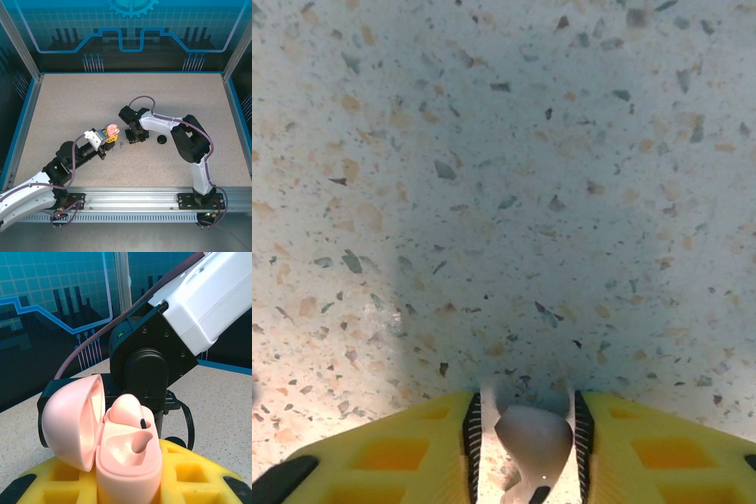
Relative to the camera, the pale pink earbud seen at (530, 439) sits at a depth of 0.08 metres.
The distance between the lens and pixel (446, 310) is 0.09 metres.
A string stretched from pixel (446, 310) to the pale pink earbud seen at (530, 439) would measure 0.03 metres.
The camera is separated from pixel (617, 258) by 0.08 metres.
